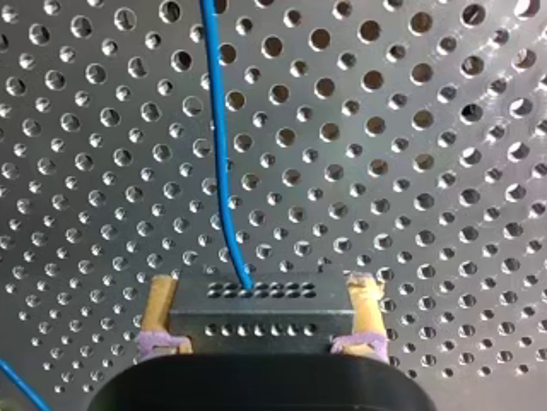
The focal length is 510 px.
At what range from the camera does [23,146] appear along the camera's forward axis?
0.837ft

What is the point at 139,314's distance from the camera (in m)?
0.293

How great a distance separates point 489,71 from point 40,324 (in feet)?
0.905

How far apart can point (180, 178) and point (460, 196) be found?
0.135 m

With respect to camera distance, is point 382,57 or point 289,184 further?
point 289,184

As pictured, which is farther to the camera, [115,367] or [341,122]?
[115,367]

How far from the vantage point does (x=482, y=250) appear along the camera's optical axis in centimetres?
25.9

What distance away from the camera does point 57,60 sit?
23.2 cm

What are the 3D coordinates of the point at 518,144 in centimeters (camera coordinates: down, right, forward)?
(-2.8, 11.2, 24.1)

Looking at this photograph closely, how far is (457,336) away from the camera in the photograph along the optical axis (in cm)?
28.3

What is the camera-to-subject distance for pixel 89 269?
0.934ft

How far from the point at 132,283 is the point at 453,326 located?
17.7 cm

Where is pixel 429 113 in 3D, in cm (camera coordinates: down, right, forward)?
(-4.0, 6.9, 23.2)

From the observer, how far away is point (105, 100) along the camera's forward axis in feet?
0.782

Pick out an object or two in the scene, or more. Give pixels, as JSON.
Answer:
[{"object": "black connector block", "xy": [260, 310]}, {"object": "blue cable", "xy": [223, 172]}]

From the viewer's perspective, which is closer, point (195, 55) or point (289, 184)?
point (195, 55)

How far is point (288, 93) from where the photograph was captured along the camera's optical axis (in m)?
0.232

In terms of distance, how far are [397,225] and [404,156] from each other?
0.037 m
